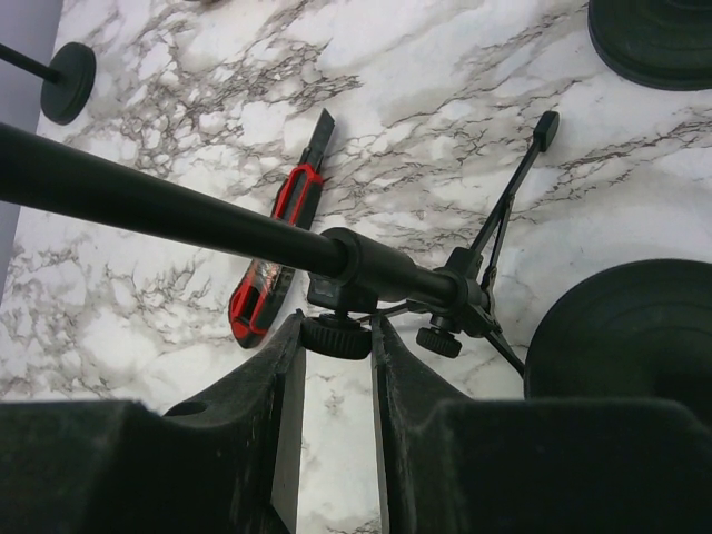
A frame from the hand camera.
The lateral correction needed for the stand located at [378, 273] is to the right.
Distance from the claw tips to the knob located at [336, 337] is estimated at 2.3 centimetres.
